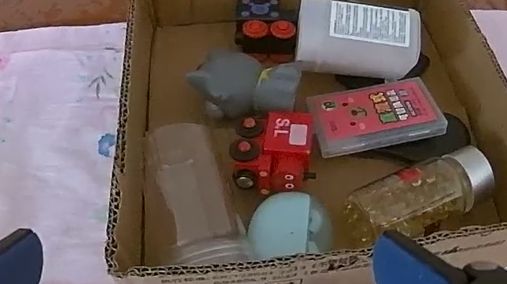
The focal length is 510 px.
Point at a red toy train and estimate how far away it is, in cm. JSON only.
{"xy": [269, 155], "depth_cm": 30.1}
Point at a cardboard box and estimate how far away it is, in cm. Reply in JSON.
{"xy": [181, 11], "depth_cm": 41.5}
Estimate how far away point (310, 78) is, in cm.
38.7
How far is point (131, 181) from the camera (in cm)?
29.0
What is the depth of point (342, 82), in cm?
37.5
